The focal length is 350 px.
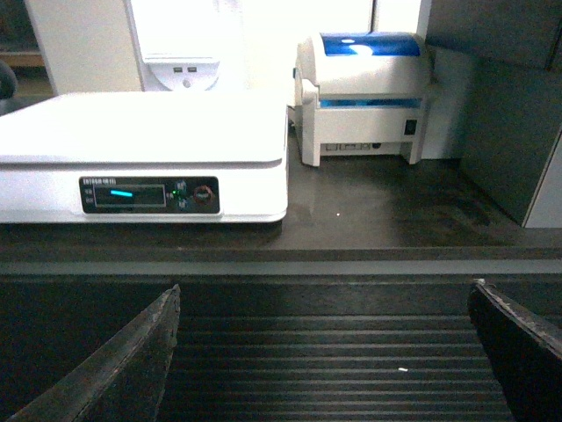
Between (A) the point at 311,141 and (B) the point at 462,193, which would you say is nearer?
(B) the point at 462,193

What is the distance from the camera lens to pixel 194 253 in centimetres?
33.8

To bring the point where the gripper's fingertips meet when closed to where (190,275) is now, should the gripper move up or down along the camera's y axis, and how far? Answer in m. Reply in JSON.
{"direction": "down", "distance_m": 0.034}

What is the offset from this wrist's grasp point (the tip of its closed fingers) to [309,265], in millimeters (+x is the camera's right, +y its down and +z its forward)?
(14, 22, 247)

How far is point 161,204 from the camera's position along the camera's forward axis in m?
0.329

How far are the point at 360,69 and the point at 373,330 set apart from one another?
1.054ft

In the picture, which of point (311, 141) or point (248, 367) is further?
point (311, 141)

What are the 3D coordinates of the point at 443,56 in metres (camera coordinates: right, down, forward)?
(0.203, -0.210, 0.452)

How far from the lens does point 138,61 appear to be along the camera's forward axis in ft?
2.102

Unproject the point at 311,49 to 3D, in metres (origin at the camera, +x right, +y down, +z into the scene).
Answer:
(0.033, -0.225, 0.466)

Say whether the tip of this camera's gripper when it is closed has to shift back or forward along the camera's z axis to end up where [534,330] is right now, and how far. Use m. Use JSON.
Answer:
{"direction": "back", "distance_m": 0.022}

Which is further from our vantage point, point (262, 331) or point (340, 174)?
point (340, 174)

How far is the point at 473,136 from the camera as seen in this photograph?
463 mm

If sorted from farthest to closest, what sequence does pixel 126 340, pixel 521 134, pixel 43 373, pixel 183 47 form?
pixel 183 47, pixel 43 373, pixel 521 134, pixel 126 340

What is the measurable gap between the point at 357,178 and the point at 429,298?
0.189m

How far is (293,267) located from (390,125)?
0.855 feet

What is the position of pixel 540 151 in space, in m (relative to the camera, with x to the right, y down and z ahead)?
(0.242, -0.065, 0.335)

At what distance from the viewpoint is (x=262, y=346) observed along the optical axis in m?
0.396

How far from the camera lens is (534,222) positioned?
1.189 ft

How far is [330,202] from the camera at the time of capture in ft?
1.384

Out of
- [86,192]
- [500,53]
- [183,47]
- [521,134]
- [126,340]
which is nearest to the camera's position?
[126,340]

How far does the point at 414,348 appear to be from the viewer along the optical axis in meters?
0.403

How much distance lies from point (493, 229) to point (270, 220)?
23.1 cm

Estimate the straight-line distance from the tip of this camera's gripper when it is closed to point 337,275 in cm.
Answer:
25.9

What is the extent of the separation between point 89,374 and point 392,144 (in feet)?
1.686

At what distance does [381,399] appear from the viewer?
443 millimetres

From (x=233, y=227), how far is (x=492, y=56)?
0.942 ft
